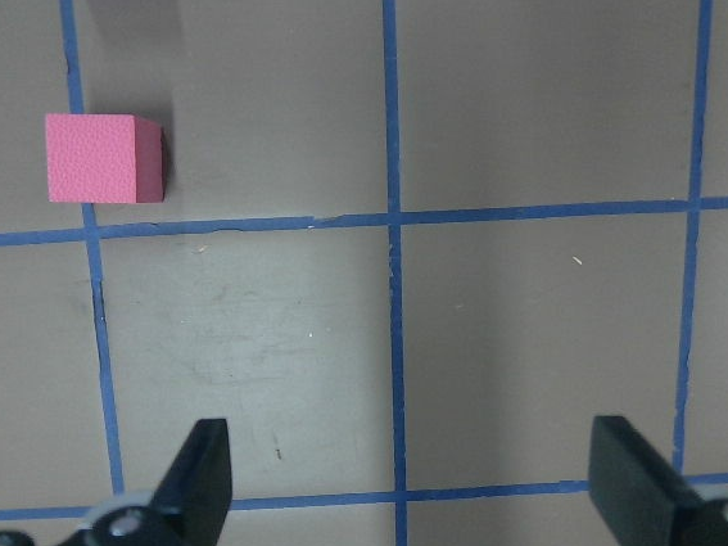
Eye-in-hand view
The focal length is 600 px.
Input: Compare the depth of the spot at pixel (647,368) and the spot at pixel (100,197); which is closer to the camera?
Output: That's the spot at pixel (100,197).
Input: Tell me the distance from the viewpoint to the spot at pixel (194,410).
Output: Looks like 50 centimeters.
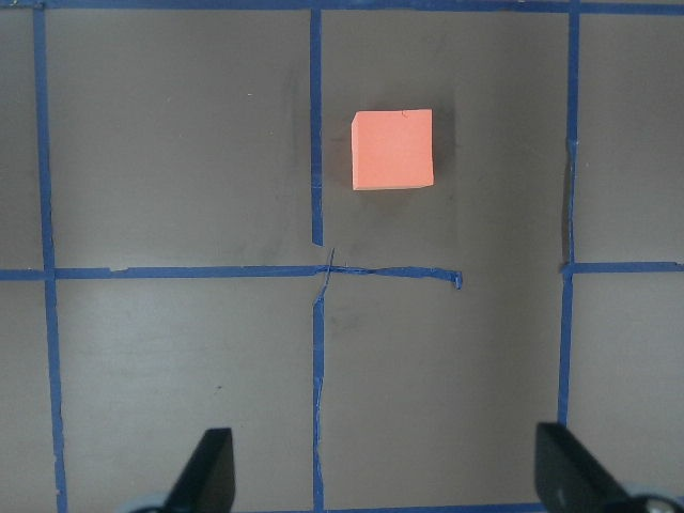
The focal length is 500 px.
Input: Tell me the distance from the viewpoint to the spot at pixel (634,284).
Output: Looks like 48 centimeters.
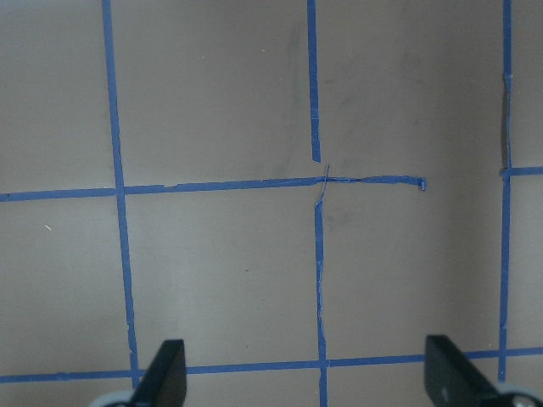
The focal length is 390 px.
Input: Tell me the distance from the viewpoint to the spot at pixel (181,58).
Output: Looks like 47 centimeters.
